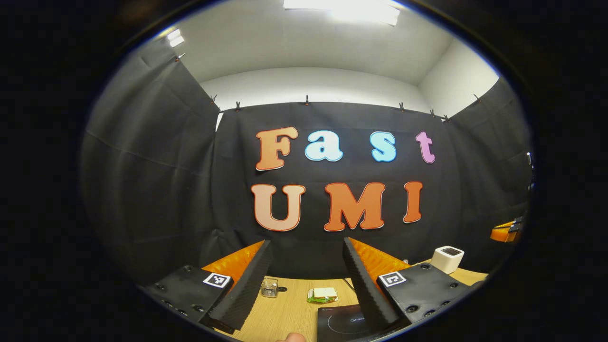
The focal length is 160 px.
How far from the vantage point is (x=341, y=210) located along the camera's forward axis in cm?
79.6

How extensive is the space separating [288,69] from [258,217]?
2654mm

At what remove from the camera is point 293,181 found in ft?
2.846

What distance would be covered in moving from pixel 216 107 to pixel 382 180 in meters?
1.339

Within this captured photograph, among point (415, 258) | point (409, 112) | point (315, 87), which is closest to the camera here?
point (415, 258)

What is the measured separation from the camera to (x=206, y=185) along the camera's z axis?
30.85 inches

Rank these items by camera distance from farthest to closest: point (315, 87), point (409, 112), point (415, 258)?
point (315, 87), point (409, 112), point (415, 258)

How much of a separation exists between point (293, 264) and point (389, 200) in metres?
0.716

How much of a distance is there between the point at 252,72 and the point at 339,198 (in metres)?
2.873

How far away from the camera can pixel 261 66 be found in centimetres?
212.5

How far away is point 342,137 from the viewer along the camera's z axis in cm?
93.1

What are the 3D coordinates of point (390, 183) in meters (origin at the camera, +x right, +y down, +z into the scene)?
(0.526, 0.072, 0.815)

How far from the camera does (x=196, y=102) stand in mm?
666

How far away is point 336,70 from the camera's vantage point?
2.020 m

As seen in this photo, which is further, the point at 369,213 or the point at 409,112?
the point at 409,112

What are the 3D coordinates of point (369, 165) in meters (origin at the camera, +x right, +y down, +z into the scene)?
(0.399, -0.052, 0.857)

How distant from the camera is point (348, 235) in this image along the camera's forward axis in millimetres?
763

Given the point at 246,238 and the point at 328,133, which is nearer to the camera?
the point at 246,238

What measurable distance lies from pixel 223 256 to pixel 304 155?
2.968 ft

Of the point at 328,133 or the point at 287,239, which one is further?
the point at 328,133

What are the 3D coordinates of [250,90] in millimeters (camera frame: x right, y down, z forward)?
(-899, -1587, 2103)

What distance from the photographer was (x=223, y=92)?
2.136 m

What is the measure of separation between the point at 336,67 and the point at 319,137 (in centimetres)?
228.3
